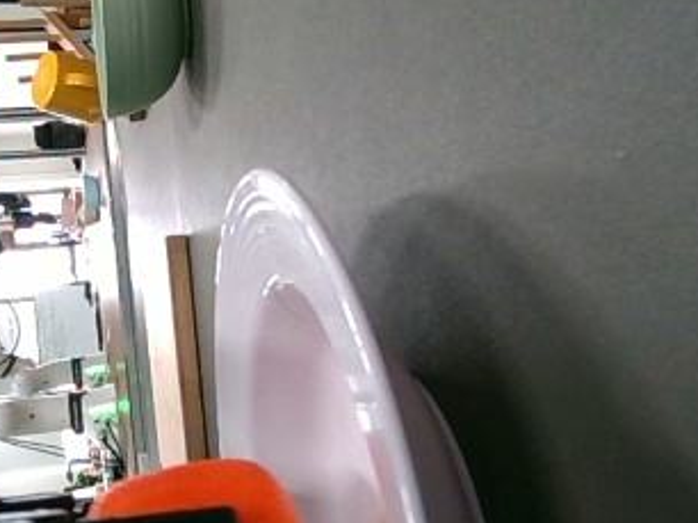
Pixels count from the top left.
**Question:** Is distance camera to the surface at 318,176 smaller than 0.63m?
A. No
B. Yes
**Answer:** B

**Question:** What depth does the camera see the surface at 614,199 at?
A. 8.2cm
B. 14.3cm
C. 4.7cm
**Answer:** B

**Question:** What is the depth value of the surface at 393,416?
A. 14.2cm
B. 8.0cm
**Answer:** A

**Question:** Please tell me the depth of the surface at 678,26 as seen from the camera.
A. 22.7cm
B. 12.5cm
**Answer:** B

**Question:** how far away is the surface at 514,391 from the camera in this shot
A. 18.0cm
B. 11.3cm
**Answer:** A

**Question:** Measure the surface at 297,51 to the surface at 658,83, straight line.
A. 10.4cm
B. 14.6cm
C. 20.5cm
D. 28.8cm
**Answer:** C

